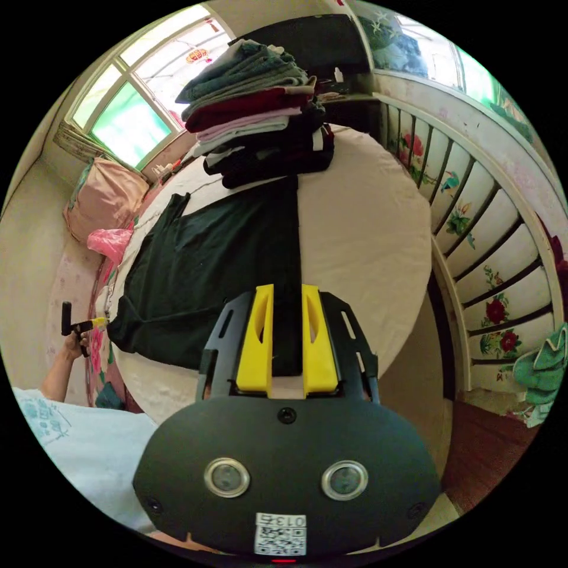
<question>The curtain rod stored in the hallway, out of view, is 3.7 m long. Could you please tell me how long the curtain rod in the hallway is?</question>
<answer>The curtain rod in the hallway is 3.7 m long.</answer>
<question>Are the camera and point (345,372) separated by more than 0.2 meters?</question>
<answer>No</answer>
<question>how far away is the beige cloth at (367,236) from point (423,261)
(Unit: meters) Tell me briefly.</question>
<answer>Close to 0.101 meters.</answer>
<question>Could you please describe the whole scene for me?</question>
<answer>A gripper with yellow fingertips is in front of a dark garment laid out on a pale surface, with a stack of folded clothes behind it. A person's arm on the left holds another tool with a yellow part near the garment's edge. There is a bright window at the upper left and a pale slatted railing with painted flowers on the right.</answer>
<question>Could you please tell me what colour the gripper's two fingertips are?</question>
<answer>Bright yellow</answer>
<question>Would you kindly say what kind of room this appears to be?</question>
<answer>A bedroom</answer>
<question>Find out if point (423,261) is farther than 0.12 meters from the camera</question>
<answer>Yes</answer>
